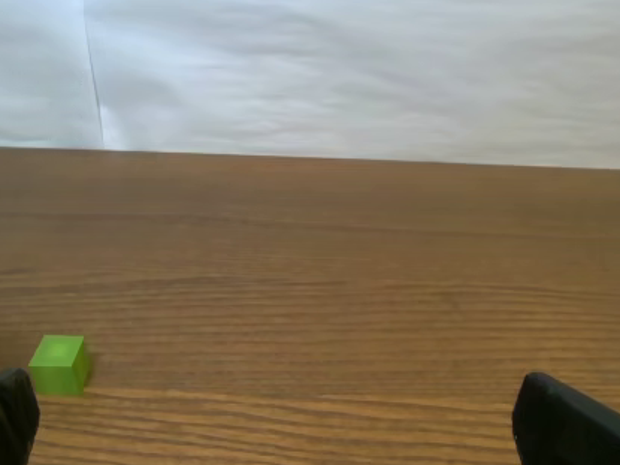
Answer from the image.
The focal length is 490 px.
[INFO] the green cube side relative to gripper (left/right): Left
[INFO] end effector to the green cube axial: 6.1 inches
